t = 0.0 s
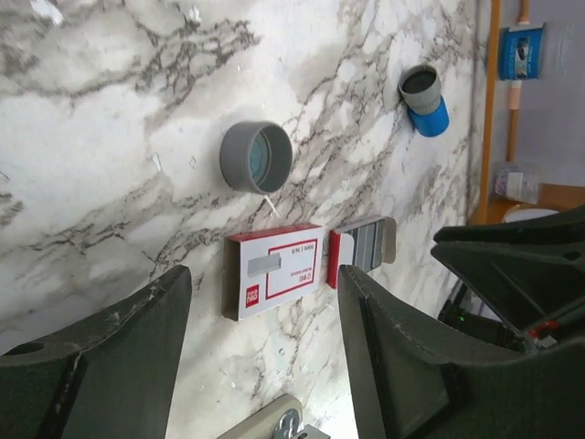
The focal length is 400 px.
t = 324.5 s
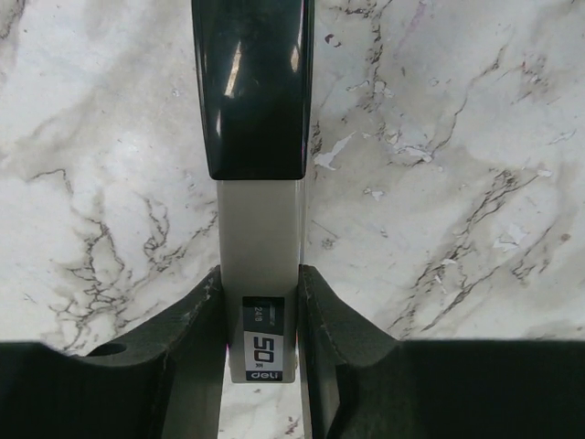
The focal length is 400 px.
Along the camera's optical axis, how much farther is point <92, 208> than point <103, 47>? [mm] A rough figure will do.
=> 24
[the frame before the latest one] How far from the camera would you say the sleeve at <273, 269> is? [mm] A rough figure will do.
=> 202
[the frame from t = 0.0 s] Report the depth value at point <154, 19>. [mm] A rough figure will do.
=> 140
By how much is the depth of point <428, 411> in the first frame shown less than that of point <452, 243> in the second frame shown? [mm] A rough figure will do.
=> 119
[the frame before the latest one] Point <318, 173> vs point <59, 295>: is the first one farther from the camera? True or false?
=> True.
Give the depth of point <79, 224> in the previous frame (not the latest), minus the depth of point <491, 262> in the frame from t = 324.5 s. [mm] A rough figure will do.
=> -57
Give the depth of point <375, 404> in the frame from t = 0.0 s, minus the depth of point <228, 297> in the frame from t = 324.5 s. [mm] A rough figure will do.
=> -30
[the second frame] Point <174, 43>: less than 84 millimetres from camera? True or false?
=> False.
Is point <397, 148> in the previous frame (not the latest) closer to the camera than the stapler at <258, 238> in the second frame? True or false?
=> False.
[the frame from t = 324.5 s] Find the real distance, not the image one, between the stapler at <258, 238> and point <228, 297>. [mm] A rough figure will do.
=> 23
